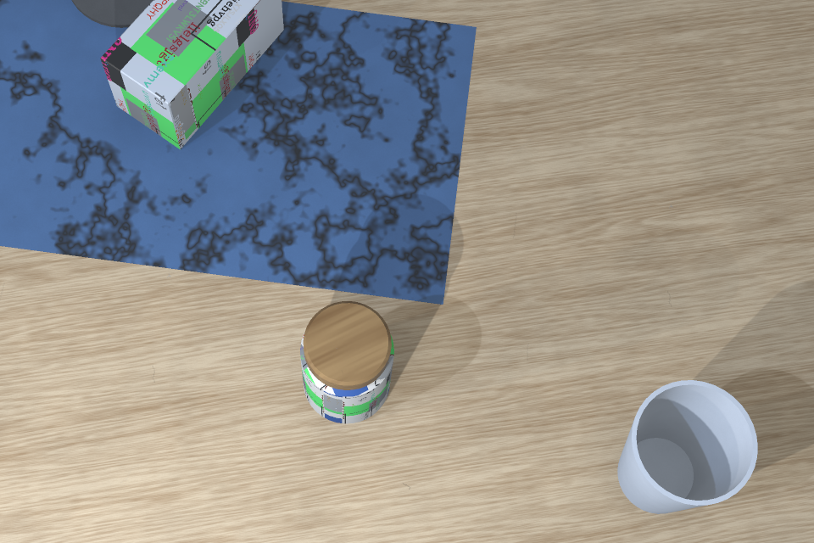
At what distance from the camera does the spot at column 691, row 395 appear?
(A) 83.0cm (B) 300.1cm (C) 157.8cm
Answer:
(A) 83.0cm
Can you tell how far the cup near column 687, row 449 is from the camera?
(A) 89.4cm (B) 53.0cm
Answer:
(A) 89.4cm
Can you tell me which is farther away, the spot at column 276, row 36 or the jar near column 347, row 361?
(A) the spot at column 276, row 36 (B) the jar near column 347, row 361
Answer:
(A) the spot at column 276, row 36
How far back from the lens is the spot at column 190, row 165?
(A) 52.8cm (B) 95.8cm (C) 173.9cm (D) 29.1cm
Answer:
(B) 95.8cm
